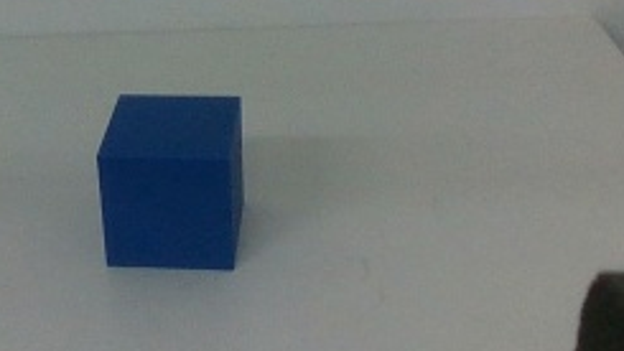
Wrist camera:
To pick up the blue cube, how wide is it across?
Roughly 5.2 centimetres.
